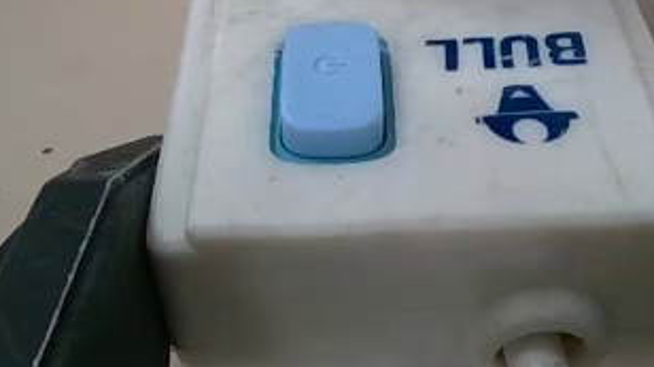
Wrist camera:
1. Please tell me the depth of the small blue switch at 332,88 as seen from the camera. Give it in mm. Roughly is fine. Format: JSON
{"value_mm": 86}
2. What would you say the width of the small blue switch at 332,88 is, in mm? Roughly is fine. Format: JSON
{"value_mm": 11}
